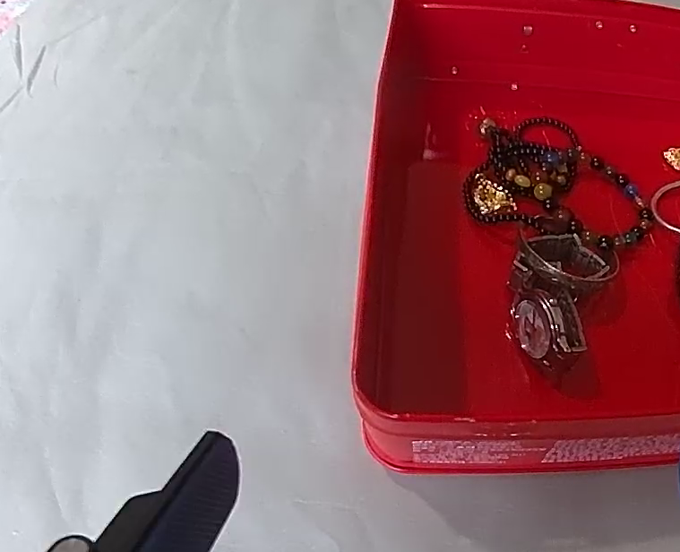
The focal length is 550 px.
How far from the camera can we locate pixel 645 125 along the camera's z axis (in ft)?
0.918

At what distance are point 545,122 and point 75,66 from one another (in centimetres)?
34.5

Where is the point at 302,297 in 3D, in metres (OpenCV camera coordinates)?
(-0.017, 0.010, 0.242)

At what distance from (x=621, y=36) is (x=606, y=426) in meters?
0.235

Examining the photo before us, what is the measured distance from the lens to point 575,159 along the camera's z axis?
25.9 centimetres

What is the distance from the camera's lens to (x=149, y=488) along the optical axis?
204 millimetres

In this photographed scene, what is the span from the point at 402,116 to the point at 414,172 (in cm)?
3.0

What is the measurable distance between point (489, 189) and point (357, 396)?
15.0 centimetres

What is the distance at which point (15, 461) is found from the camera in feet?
0.704

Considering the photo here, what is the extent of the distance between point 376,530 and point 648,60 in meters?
0.290

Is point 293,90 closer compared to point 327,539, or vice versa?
point 327,539

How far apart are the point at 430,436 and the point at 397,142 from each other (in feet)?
0.457

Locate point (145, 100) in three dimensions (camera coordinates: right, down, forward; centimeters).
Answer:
(-13.1, -11.2, 33.3)

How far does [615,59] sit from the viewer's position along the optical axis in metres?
0.275

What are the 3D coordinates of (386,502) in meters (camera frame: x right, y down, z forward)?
(0.015, 0.084, 0.191)

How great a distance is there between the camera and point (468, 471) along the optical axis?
0.190m

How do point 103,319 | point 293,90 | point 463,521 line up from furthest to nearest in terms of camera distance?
1. point 293,90
2. point 103,319
3. point 463,521

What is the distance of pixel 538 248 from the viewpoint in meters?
0.225

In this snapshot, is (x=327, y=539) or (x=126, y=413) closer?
(x=327, y=539)

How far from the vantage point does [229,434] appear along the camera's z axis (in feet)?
0.699

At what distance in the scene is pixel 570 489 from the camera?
183 mm

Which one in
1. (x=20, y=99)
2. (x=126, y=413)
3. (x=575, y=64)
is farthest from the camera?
(x=20, y=99)

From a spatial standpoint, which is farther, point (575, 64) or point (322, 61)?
point (322, 61)
